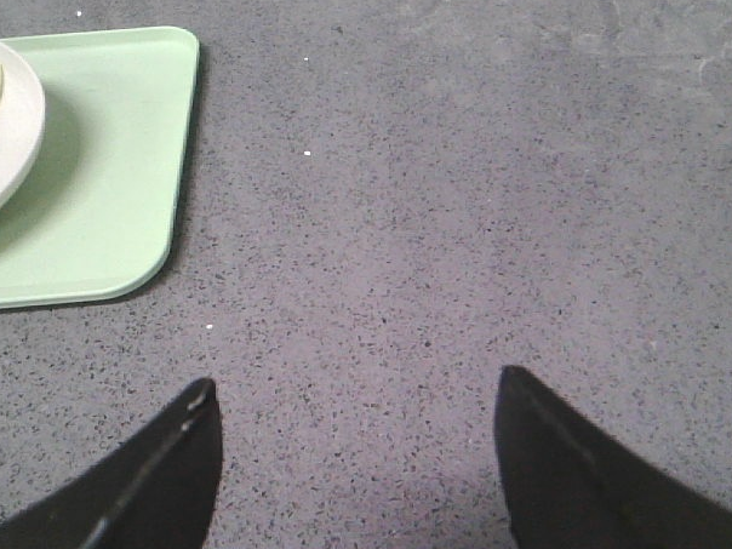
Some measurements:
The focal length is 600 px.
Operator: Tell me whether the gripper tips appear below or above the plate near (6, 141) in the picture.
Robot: below
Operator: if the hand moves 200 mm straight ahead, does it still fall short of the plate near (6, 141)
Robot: yes
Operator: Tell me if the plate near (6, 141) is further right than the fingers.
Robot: no
